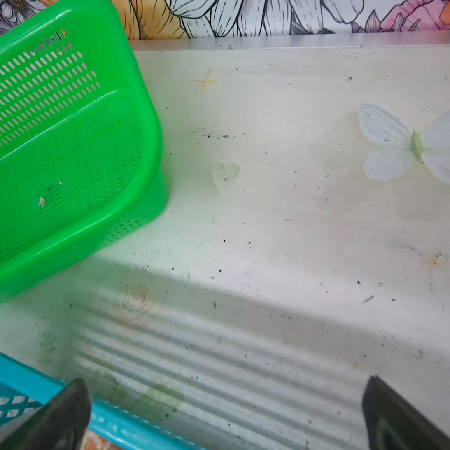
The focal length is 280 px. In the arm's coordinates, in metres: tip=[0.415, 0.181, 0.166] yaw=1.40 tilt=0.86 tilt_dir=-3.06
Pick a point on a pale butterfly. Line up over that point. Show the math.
Pale butterfly: at (432, 148)
Going straight down, the gripper lands at: (275, 364)
Error right in the image ≈ 0.156 m
Error up in the image ≈ 0.173 m
Image right, in the arm's axes = (cos(yaw), sin(yaw)) = (cos(1.40), sin(1.40)) = (0.170, 0.985)
Image up, in the arm's axes = (-sin(yaw), cos(yaw)) = (-0.985, 0.170)
Move = error right × image right + error up × image up = 0.156 × (0.170, 0.985) + 0.173 × (-0.985, 0.170) = (-0.144, 0.183) m
New position = tip + move = (0.415, 0.181) + (-0.144, 0.183) = (0.271, 0.364) m
Distance to move = √((-0.144)² + 0.183²) = 0.233 m
Lined up before the move (within 0.02 m)? 0.233 ≥ 0.02, so no
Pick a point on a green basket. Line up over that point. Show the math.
Green basket: at (6, 173)
Going straight down, the gripper lands at: (275, 364)
Error right in the image ≈ -0.360 m
Error up in the image ≈ 0.230 m
Image right, in the arm's axes = (cos(yaw), sin(yaw)) = (cos(1.40), sin(1.40)) = (0.170, 0.985)
Image up, in the arm's axes = (-sin(yaw), cos(yaw)) = (-0.985, 0.170)
Move = error right × image right + error up × image up = -0.360 × (0.170, 0.985) + 0.230 × (-0.985, 0.170) = (-0.288, -0.315) m
New position = tip + move = (0.415, 0.181) + (-0.288, -0.315) = (0.127, -0.134) m
Distance to move = √((-0.288)² + (-0.315)²) = 0.427 m
Lined up before the move (within 0.02 m)? 0.427 ≥ 0.02, so no
